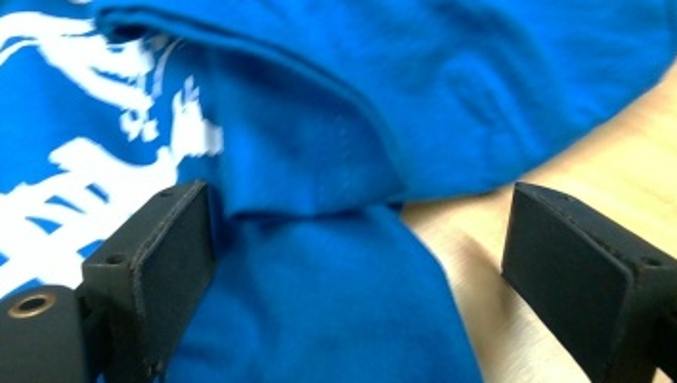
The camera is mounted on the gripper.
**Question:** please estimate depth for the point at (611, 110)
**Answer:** 11.5cm

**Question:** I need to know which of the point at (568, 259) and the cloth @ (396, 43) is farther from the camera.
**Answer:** the cloth @ (396, 43)

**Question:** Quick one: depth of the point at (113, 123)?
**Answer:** 10.5cm

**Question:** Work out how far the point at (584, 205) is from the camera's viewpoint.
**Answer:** 8.2cm

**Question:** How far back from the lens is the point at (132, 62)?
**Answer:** 11.5cm

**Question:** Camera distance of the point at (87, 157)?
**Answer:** 9.8cm

